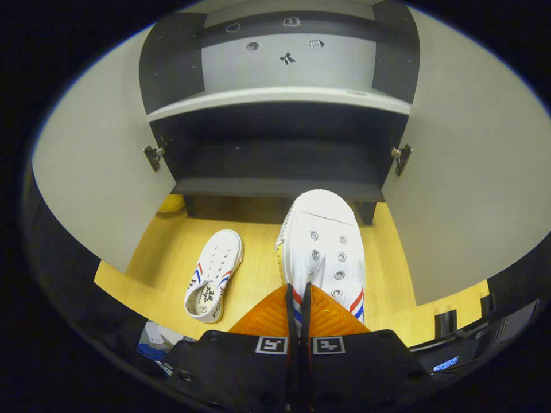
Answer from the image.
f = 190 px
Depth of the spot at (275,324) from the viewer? Around 8.5 centimeters
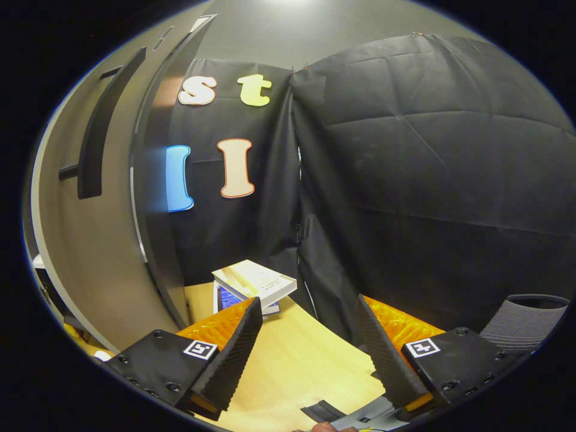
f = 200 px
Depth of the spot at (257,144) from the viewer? Around 85.4 centimeters
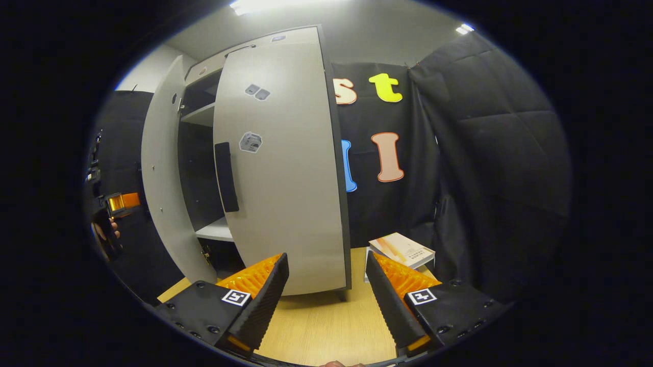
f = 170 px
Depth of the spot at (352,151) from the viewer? Around 78.9 centimeters
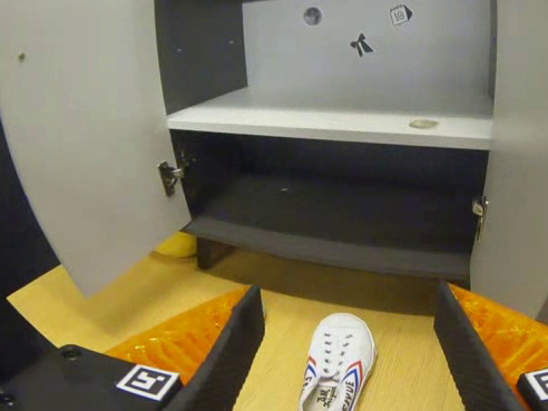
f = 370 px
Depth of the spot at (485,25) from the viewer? Around 44.7 centimeters
